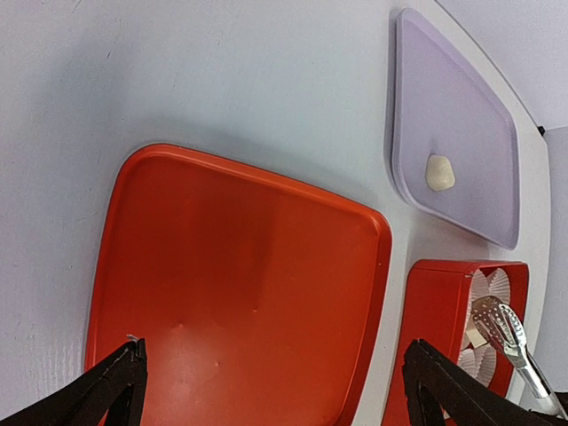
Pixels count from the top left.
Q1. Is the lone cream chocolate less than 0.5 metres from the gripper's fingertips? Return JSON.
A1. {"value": true}

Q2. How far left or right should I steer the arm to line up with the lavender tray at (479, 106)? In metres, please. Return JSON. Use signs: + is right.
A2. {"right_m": 0.274}

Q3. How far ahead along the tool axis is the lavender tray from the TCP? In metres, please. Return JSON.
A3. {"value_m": 0.292}

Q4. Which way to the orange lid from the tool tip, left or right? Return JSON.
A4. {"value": "left"}

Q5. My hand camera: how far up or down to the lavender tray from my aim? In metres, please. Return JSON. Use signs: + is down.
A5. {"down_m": -0.071}

